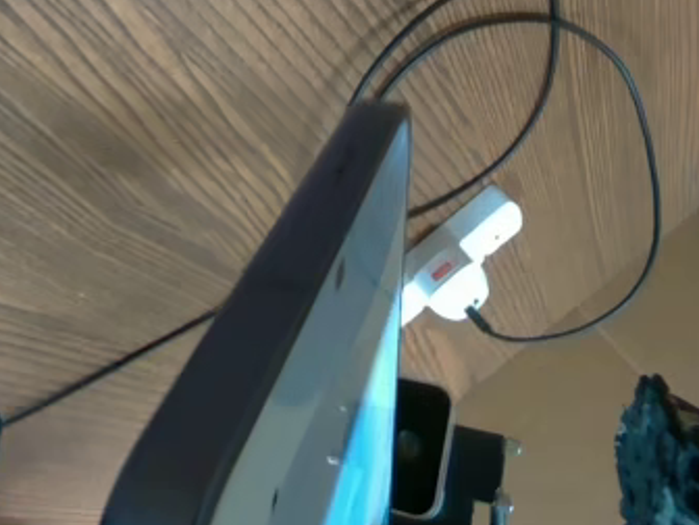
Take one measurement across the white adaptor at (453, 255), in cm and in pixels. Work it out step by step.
True size: about 6.7 cm
Edge pixels: (432, 231), (486, 294)
Size in pixels = sqrt((486 - 432)^2 + (294 - 231)^2) = 83 px
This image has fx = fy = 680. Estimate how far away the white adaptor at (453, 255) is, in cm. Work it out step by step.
Depth = focal length * true size / size in pixels = 680 * 6.7 / 83 = 54.9 cm
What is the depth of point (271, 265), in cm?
7.4
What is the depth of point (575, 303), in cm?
87.0
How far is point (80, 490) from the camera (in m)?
0.555
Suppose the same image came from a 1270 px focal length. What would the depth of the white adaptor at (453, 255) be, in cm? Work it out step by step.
Depth = focal length * true size / size in pixels = 1270 * 6.7 / 83 = 102.5 cm
